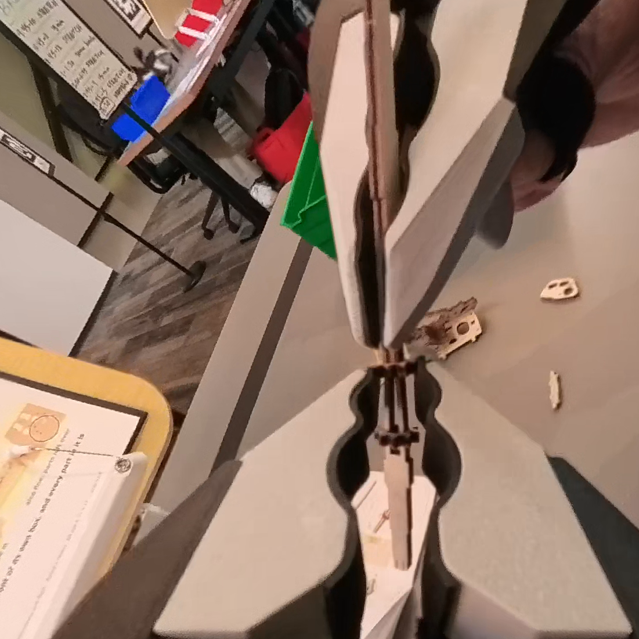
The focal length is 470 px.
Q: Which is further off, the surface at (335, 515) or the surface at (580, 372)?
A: surface at (580, 372)
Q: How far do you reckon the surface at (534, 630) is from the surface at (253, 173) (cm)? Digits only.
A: 318.4
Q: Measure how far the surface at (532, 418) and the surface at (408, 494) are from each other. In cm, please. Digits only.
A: 23.9
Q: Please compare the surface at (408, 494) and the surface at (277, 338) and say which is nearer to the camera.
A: surface at (408, 494)
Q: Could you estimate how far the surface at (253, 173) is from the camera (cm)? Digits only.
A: 310.1
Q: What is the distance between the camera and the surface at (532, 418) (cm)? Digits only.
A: 33.1
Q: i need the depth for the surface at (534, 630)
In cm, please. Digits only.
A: 5.2
